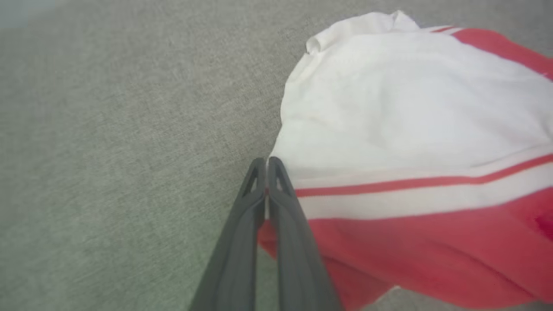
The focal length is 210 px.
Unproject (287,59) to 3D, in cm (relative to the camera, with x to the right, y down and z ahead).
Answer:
(0.8, -6.0, 14.2)

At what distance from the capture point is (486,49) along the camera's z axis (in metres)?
0.110

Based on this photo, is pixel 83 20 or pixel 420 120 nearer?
pixel 420 120

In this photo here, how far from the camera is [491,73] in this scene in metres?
0.103

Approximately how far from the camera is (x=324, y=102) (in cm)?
11.9

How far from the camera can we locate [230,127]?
0.126 m

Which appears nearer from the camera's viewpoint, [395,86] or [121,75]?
[395,86]

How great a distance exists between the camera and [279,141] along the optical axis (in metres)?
0.116

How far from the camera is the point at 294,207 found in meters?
0.073

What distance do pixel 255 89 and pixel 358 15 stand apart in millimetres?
101

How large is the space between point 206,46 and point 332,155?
0.114m

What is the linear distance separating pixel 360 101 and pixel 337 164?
1.47 inches

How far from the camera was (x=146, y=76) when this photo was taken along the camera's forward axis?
5.39 inches

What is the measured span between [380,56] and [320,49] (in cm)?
3.7

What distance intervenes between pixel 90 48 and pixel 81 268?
5.69 inches

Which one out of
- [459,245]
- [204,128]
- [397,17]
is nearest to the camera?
[459,245]

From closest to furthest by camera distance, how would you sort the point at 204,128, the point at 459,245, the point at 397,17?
the point at 459,245
the point at 204,128
the point at 397,17

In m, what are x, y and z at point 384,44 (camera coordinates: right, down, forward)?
(0.061, -0.059, 0.117)

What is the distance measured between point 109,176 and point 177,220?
4.8 centimetres

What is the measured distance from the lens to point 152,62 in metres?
0.140

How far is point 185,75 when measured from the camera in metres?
0.137

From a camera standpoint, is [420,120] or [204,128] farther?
[204,128]

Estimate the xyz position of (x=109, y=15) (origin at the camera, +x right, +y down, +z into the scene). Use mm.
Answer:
(-128, -104, 157)
